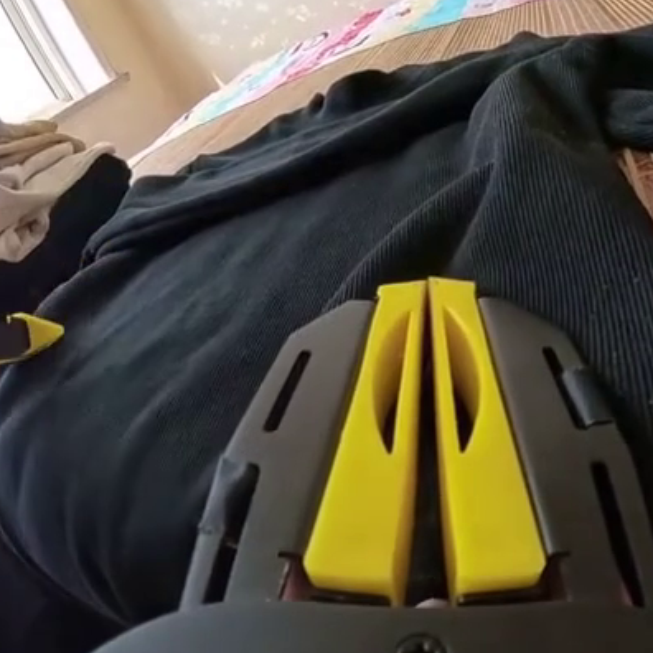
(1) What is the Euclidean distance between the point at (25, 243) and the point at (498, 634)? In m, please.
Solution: 0.77m
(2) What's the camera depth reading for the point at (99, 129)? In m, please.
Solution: 1.93m
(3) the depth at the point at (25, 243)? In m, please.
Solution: 0.63m
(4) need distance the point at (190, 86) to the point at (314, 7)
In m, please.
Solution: 0.84m
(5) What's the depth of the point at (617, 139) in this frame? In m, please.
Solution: 0.22m
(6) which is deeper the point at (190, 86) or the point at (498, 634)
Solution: The point at (190, 86)
